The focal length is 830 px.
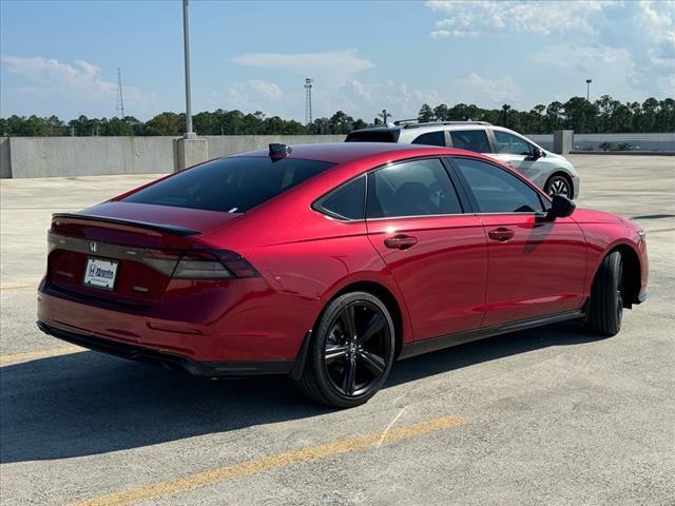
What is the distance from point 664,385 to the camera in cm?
540

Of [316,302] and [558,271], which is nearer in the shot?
[316,302]

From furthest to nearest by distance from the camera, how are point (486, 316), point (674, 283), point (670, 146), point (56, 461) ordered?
point (670, 146) > point (674, 283) > point (486, 316) > point (56, 461)

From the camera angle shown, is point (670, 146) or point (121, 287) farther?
point (670, 146)

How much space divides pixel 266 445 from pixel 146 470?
0.64m

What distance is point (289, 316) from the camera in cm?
449

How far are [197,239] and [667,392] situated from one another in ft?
10.2

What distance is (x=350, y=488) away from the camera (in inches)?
150

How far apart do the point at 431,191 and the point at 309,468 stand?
2.19m

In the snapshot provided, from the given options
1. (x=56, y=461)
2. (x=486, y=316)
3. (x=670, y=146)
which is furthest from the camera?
(x=670, y=146)

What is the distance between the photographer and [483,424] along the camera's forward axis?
465cm

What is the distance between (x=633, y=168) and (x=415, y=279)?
110 ft

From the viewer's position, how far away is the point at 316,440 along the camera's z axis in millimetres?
4406

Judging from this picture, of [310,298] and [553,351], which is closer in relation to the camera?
[310,298]

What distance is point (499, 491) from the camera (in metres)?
3.77

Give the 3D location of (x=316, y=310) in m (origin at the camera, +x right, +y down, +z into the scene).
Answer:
(-0.11, 0.32, 4.59)

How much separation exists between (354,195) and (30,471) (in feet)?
7.73

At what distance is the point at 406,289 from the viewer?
508 cm

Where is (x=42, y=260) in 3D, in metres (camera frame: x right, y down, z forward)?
(-3.74, 0.10, 10.56)

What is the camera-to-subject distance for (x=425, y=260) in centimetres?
519

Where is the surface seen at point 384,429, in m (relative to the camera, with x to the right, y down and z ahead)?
(0.26, 0.97, 4.57)

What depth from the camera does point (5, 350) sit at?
20.3 ft

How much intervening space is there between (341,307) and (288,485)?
119 cm
